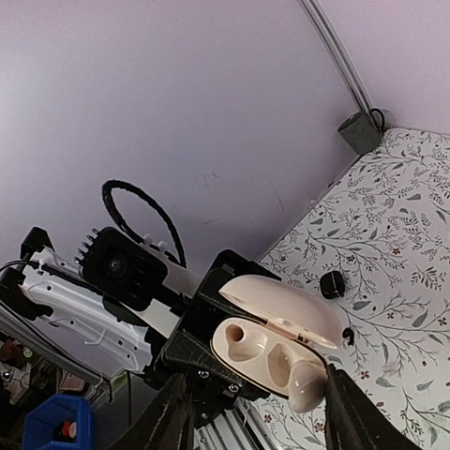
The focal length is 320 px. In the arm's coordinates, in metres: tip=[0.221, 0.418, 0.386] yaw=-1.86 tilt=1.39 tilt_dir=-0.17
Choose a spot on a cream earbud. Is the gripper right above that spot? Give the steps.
Cream earbud: at (307, 382)
Spot straight below the gripper: (278, 397)
Offset right in the image: about 0.012 m
Offset up in the image: about 0.002 m
Image right, in the arm's axes = (cos(yaw), sin(yaw)) = (cos(-1.86), sin(-1.86)) = (-0.285, -0.958)
Image up, in the arm's axes = (-sin(yaw), cos(yaw)) = (0.958, -0.285)
Move = offset right * image right + offset up * image up = 0.012 * (-0.285, -0.958) + 0.002 * (0.958, -0.285) = (-0.002, -0.012) m
New position = tip + move = (0.221, 0.418) + (-0.002, -0.012) = (0.219, 0.406) m
Distance to move = sqrt((-0.002)^2 + (-0.012)^2) = 0.012 m
Lined up (within 0.02 m)? 0.012 < 0.02, so yes
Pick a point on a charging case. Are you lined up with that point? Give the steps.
Charging case: at (265, 349)
Spot straight below the gripper: (278, 397)
Offset right in the image: about -0.004 m
Offset up in the image: about 0.022 m
Image right, in the arm's axes = (cos(yaw), sin(yaw)) = (cos(-1.86), sin(-1.86)) = (-0.285, -0.958)
Image up, in the arm's axes = (-sin(yaw), cos(yaw)) = (0.958, -0.285)
Move = offset right * image right + offset up * image up = -0.004 * (-0.285, -0.958) + 0.022 * (0.958, -0.285) = (0.022, -0.002) m
New position = tip + move = (0.221, 0.418) + (0.022, -0.002) = (0.243, 0.416) m
Distance to move = sqrt(0.022^2 + (-0.002)^2) = 0.022 m
Lined up (within 0.02 m)? 0.022 >= 0.02, so no
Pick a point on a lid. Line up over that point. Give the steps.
Lid: at (292, 309)
Spot straight below the gripper: (278, 397)
Offset right in the image: about 0.014 m
Offset up in the image: about 0.025 m
Image right, in the arm's axes = (cos(yaw), sin(yaw)) = (cos(-1.86), sin(-1.86)) = (-0.285, -0.958)
Image up, in the arm's axes = (-sin(yaw), cos(yaw)) = (0.958, -0.285)
Move = offset right * image right + offset up * image up = 0.014 * (-0.285, -0.958) + 0.025 * (0.958, -0.285) = (0.020, -0.021) m
New position = tip + move = (0.221, 0.418) + (0.020, -0.021) = (0.241, 0.397) m
Distance to move = sqrt(0.020^2 + (-0.021)^2) = 0.029 m
Lined up before the move (within 0.02 m)? 0.029 >= 0.02, so no
